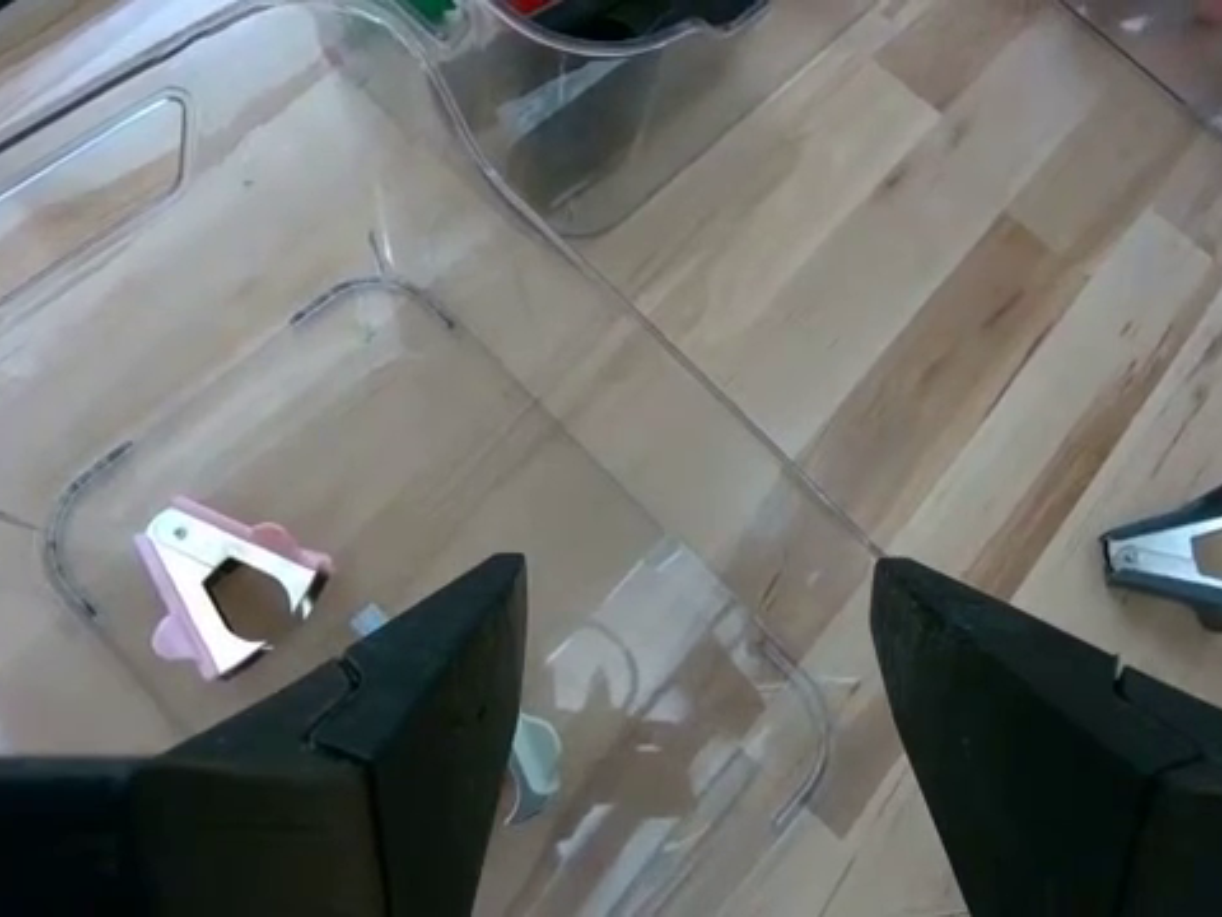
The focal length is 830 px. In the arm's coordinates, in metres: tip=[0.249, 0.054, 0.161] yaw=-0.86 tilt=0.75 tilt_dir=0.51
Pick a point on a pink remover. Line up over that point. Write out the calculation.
Pink remover: pixel (225, 556)
Where the gripper would land: (568, 717)
Gap right in the image ≈ -0.105 m
Gap up in the image ≈ 0.042 m
Image right, in the arm's axes = (cos(yaw), sin(yaw)) = (cos(-0.86), sin(-0.86)) = (0.652, -0.758)
Image up, in the arm's axes = (-sin(yaw), cos(yaw)) = (0.758, 0.652)
Move = gap right × image right + gap up × image up = -0.105 × (0.652, -0.758) + 0.042 × (0.758, 0.652) = (-0.037, 0.107) m
New position = tip + move = (0.249, 0.054) + (-0.037, 0.107) = (0.212, 0.161) m
Distance to move = √((-0.037)² + 0.107²) = 0.113 m
Lined up to begin with (within 0.02 m)? 0.113 ≥ 0.02, so no
